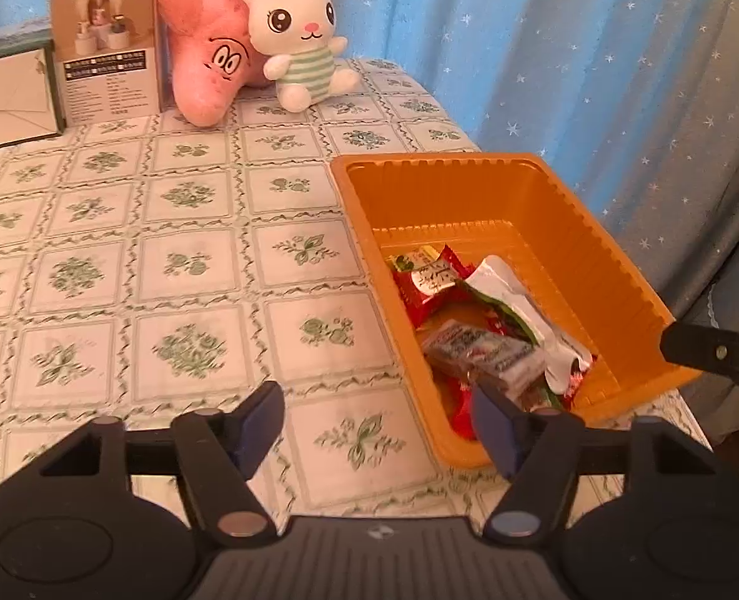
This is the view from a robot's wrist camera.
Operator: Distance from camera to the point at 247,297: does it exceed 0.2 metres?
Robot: Yes
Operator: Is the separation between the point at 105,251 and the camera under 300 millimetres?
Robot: No
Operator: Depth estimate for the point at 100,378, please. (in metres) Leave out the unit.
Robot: 0.282
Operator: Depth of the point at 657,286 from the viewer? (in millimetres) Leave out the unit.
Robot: 1124
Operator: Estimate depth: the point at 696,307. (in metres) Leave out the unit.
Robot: 1.093
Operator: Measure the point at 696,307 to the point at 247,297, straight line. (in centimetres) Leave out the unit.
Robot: 126.6
